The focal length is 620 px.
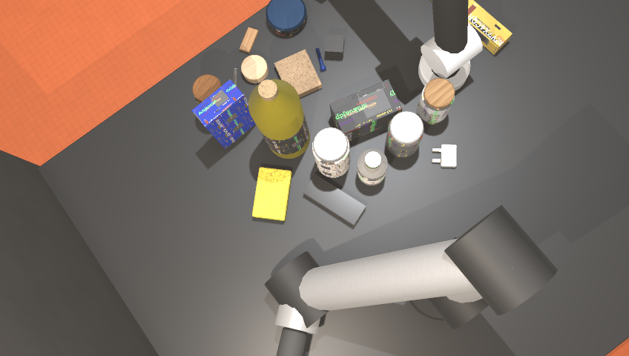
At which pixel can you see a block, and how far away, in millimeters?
[334, 199], 1224 millimeters

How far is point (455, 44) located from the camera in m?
1.102

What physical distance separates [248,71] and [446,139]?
0.428m

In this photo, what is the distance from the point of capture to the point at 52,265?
3.418 ft

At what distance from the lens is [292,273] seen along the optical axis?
1108mm

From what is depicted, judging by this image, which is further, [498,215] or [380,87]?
[380,87]

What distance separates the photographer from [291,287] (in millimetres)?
1103

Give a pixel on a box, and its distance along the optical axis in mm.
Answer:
[366, 110], 1199 mm

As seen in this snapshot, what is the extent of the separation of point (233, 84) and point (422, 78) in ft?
1.286

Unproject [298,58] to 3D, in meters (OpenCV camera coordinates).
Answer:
(-0.033, -0.247, 1.283)

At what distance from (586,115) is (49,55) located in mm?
1823

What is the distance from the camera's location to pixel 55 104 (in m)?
2.199

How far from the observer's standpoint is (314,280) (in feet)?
3.532

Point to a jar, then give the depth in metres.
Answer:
[435, 101], 1.148 metres

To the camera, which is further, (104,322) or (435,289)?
(104,322)

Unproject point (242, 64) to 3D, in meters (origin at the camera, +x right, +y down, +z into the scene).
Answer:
(-0.150, -0.234, 1.287)

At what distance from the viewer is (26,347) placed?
79.8 centimetres

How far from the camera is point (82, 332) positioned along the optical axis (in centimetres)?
97.6

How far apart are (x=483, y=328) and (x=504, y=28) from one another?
1.951 feet

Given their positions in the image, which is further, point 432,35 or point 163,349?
point 432,35
